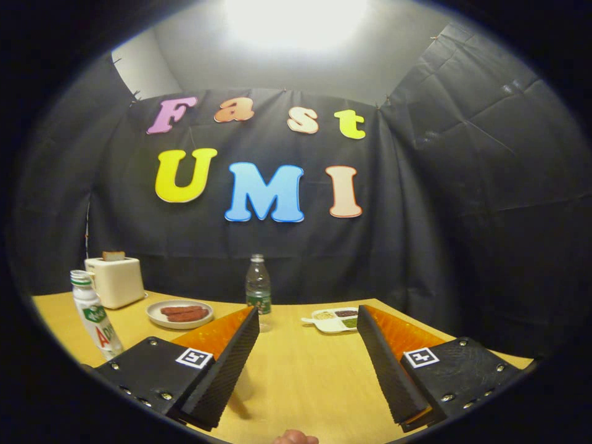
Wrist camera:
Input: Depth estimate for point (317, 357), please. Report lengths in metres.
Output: 0.302
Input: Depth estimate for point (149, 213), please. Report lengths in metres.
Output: 0.766
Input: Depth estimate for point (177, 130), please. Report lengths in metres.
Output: 0.849
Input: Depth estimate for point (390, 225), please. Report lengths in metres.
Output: 0.844
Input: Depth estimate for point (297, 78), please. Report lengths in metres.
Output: 1.004
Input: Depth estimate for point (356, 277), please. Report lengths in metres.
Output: 0.825
